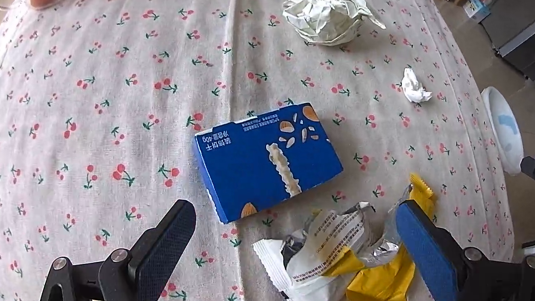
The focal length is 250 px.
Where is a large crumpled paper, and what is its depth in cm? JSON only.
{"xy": [329, 15], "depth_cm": 19.8}
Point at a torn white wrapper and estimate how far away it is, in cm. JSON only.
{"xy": [325, 268], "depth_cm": 13.9}
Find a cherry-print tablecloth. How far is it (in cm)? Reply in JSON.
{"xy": [103, 101], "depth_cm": 15.0}
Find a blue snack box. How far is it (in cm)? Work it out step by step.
Position in the image: (267, 161)
Endpoints: (250, 118), (284, 200)
Apparent span = √((284 - 250)² + (200 - 118)²) = 89 px
Actual span ≈ 5.8 cm
Distance from the camera = focal length · actual span / apparent span = 250 · 5.8 / 89 = 16.3 cm
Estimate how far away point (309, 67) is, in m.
0.23
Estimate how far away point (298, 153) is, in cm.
16.6
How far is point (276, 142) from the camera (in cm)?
16.2
